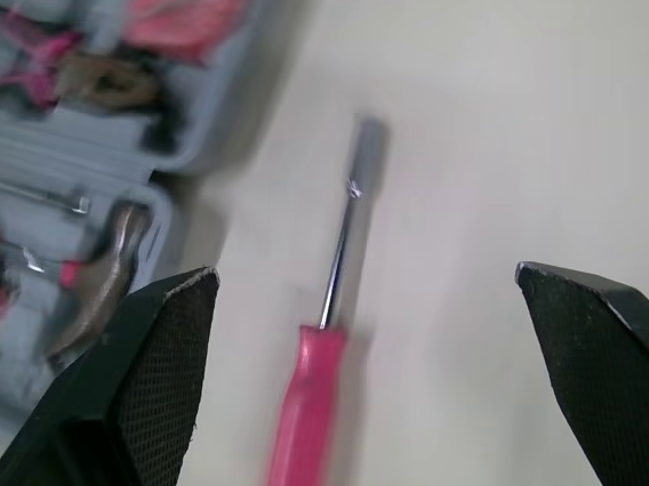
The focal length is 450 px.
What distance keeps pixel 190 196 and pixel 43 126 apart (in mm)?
79

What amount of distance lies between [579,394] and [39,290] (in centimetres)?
21.0

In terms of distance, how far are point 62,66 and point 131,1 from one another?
4.6 cm

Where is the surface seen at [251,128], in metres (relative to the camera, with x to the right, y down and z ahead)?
(-0.033, -0.052, 0.202)

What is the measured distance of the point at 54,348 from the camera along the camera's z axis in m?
0.20

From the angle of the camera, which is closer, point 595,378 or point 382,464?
point 595,378

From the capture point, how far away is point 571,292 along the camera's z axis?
8.1 cm

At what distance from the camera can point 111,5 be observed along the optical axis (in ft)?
0.71

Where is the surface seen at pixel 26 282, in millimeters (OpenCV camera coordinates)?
(-134, 18, 202)

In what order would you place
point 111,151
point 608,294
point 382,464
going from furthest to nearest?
point 111,151
point 382,464
point 608,294

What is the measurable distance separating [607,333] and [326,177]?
0.449ft

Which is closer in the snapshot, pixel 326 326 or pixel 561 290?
pixel 561 290

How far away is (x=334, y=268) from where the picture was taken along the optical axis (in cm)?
18.5

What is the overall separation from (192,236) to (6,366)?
0.10m

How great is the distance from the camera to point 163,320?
2.83 inches

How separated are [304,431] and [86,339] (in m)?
0.10

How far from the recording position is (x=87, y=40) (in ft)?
0.71

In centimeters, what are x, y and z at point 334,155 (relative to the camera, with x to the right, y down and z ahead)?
(0.4, -3.7, 19.3)

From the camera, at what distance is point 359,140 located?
0.626 ft

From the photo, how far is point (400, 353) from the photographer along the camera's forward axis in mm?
175

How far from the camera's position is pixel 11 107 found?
218 mm

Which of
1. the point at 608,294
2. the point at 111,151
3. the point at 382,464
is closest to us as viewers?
the point at 608,294

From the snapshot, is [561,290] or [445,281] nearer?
[561,290]
